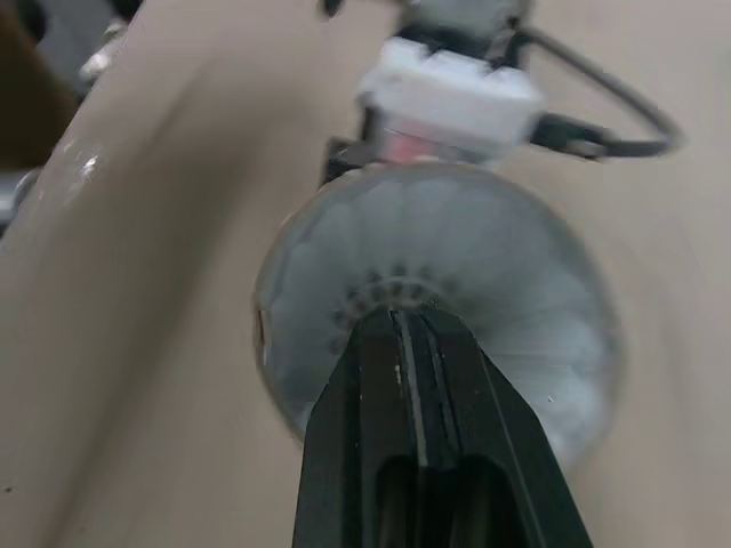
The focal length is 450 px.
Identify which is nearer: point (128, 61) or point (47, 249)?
point (47, 249)

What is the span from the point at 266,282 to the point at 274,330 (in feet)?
0.033

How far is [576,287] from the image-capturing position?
9.3 cm

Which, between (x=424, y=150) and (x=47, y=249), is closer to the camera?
(x=424, y=150)

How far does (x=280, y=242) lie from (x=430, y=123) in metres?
0.072

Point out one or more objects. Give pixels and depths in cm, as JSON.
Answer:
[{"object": "shuttlecock", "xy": [457, 262], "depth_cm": 10.1}]

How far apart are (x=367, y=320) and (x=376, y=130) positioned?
0.250 feet

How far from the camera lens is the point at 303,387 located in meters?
0.096

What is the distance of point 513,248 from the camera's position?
9.5 cm

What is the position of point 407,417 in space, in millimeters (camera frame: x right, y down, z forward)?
(5, 19, 60)

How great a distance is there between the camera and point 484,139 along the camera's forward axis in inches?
5.37

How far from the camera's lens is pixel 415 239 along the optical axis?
98mm

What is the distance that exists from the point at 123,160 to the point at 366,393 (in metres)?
0.275

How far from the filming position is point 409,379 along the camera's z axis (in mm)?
66

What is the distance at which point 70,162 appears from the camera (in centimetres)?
27.1

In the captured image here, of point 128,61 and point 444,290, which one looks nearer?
point 444,290

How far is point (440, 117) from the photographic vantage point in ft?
0.437

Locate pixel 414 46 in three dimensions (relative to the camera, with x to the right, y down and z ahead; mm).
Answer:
(15, -73, 142)
